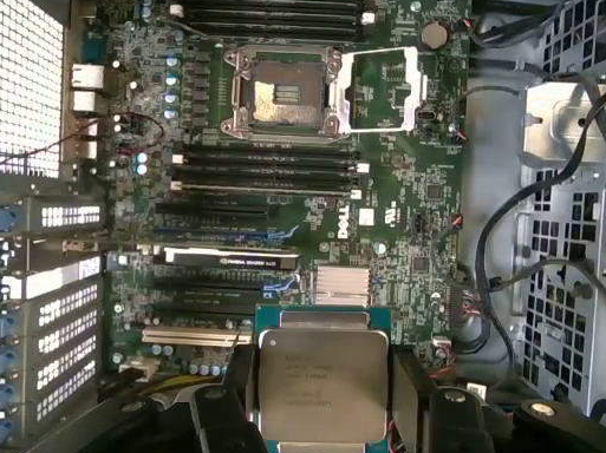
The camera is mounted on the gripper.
<question>Guess how far pixel x=580, y=184 is from the lens.</question>
<answer>32.7 cm</answer>
<question>What's the distance to pixel x=434, y=288 from the camera position?</question>
<answer>38.5 cm</answer>
<question>Tell me the distance between pixel x=539, y=306 and pixel x=256, y=181.</question>
<answer>24.4 cm</answer>
<question>How far does the camera sit from pixel x=464, y=124?</question>
<answer>37.8 cm</answer>
<question>Guess how far pixel x=474, y=81 is from the lens.</question>
<answer>39.1 cm</answer>
<question>please estimate depth for pixel x=256, y=181</question>
<answer>37.3 cm</answer>
